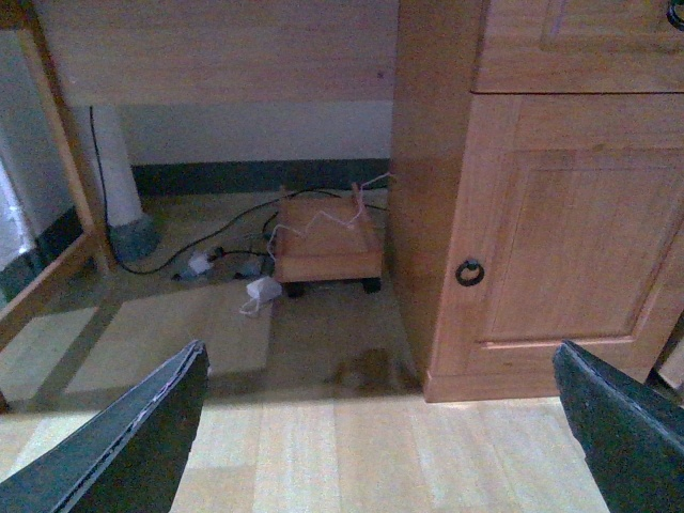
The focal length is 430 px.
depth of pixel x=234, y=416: 746 millimeters
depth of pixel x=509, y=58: 479 millimeters
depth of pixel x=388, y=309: 1000 millimeters
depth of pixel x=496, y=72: 486 millimeters
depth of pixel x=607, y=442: 82 millimeters
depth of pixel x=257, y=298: 1041 millimeters
